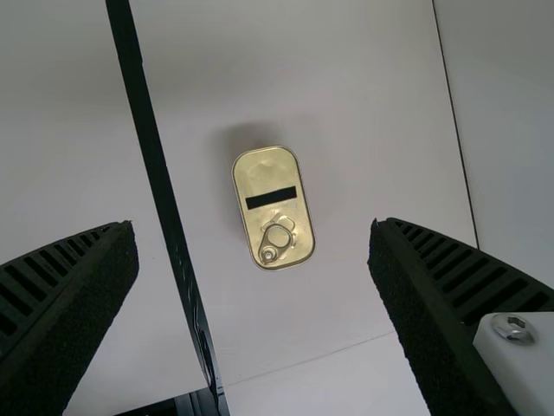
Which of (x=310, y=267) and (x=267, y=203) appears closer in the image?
(x=267, y=203)

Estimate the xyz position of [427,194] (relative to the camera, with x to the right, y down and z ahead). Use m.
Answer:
(0.159, -0.014, 0.360)

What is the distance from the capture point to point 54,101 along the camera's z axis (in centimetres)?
29.1

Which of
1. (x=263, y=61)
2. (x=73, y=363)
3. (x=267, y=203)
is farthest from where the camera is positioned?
(x=263, y=61)

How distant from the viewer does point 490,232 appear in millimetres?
357

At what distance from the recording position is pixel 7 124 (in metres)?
0.28

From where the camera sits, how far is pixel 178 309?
31.5 centimetres

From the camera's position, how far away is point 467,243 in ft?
1.22

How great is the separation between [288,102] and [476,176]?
0.698ft

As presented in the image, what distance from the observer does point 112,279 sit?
3.85 inches

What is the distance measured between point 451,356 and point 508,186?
326 mm

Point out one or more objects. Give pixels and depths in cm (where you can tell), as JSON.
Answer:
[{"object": "pull ring", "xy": [277, 237]}, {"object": "SPAM tin", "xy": [275, 209], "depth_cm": 28.3}]

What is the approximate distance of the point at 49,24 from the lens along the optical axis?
28.8 cm

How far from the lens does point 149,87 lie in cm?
30.5

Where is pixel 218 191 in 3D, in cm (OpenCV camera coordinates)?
(-5.5, -1.5, 31.9)

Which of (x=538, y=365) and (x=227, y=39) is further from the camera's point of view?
(x=227, y=39)

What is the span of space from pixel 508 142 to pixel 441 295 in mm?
306

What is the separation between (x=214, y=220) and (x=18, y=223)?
0.17 metres
